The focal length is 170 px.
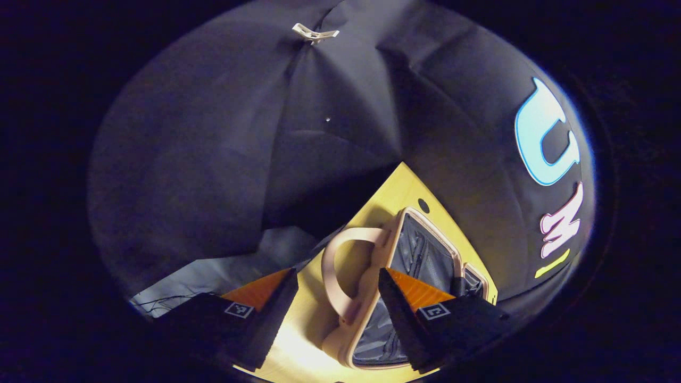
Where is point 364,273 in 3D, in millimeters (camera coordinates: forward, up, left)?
(227, -129, -29)

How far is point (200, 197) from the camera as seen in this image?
0.295 m

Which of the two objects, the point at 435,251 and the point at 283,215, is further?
the point at 283,215

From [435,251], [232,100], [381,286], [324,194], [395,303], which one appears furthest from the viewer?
[324,194]

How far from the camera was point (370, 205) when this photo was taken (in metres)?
0.349

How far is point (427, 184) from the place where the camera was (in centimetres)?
54.8

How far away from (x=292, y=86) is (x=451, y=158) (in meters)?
0.461

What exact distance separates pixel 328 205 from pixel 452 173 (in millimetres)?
490

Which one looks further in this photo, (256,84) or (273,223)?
(273,223)

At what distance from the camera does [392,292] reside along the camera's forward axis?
96 mm

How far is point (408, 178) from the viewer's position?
521mm

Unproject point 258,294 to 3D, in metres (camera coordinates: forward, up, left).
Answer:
(0.079, -0.070, 0.053)

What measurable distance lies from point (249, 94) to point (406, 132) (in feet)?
1.423

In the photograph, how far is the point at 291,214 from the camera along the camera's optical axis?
2.287 feet

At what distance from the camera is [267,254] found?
0.678 m

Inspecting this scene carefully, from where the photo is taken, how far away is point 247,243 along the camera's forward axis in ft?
1.807

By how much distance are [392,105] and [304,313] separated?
52.7cm

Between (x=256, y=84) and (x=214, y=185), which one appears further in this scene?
(x=214, y=185)

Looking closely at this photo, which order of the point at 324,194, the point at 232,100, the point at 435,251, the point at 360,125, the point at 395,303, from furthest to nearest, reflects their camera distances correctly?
1. the point at 324,194
2. the point at 360,125
3. the point at 435,251
4. the point at 232,100
5. the point at 395,303

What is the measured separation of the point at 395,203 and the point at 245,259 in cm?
65.9

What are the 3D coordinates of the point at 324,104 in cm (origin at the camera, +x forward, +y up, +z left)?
(36.6, 25.2, 4.9)

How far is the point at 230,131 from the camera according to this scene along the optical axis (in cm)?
26.2

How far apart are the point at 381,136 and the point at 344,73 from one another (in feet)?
0.832
